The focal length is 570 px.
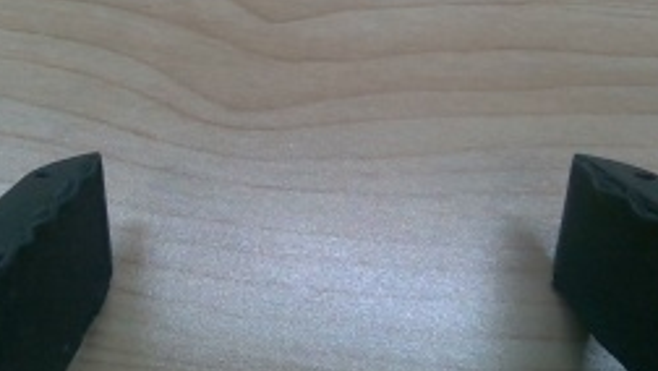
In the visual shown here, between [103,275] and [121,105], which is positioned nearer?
[103,275]

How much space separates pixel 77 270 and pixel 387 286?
0.055 meters

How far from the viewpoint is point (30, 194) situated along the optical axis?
0.240 feet

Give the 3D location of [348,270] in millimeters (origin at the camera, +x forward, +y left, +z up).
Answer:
(108, -3, -16)

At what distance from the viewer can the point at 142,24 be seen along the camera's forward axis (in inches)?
5.05

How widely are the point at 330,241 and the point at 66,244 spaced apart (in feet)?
0.166

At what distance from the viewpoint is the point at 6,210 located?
69 millimetres

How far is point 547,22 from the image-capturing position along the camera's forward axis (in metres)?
0.135

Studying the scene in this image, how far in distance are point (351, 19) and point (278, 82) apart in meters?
0.025

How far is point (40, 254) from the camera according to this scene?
6.6 cm

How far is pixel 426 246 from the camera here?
0.362ft

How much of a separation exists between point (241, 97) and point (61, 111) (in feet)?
0.128

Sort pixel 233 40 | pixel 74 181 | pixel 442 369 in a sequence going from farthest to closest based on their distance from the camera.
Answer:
pixel 233 40 → pixel 442 369 → pixel 74 181

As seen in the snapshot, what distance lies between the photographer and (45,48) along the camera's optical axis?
0.124 m

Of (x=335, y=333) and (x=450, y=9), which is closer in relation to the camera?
(x=335, y=333)

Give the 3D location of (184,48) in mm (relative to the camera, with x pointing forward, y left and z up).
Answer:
(126, 33, 31)

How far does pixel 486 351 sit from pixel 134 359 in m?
0.062

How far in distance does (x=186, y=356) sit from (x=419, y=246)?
0.154ft

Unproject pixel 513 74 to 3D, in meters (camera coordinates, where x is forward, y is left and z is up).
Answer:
(0.128, -0.041, 0.025)

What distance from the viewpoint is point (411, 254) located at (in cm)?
11.0

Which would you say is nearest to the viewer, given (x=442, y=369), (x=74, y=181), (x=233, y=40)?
(x=74, y=181)

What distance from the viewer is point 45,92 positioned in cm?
11.9

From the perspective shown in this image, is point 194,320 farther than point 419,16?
No
